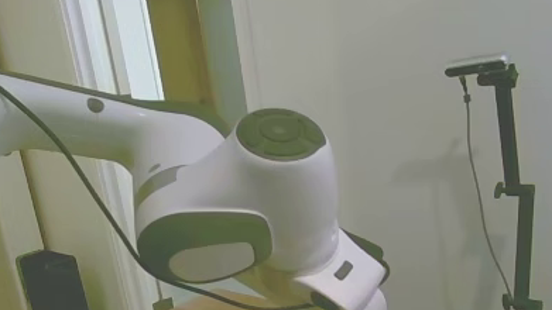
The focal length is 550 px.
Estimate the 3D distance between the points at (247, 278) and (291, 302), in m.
0.06
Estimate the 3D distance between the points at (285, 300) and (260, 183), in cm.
21.2
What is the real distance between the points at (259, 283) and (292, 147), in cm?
23.7
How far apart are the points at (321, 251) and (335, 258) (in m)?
0.03
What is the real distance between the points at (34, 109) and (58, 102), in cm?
2.1
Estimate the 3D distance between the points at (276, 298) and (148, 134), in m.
0.23
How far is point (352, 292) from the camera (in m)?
0.51
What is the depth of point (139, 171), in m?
0.48
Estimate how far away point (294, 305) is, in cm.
59.9
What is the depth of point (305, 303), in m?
0.58
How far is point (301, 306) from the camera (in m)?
0.59
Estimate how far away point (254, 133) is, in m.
0.43
